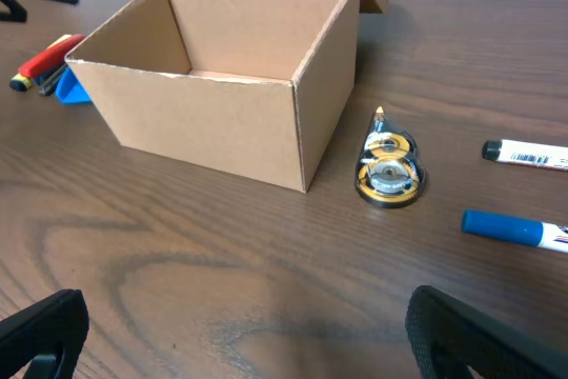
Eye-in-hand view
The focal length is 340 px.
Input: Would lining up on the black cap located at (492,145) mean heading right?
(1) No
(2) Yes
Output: (2)
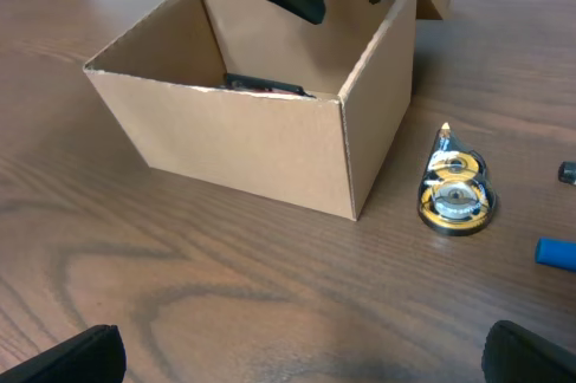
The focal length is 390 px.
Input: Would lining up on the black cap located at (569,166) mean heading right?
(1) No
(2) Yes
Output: (2)
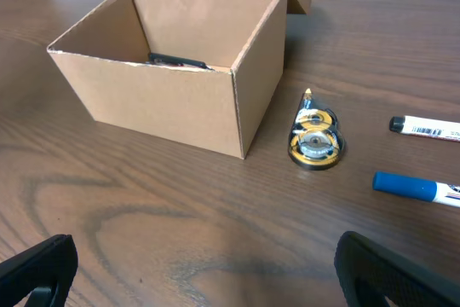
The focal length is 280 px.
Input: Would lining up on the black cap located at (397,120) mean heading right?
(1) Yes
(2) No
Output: (1)
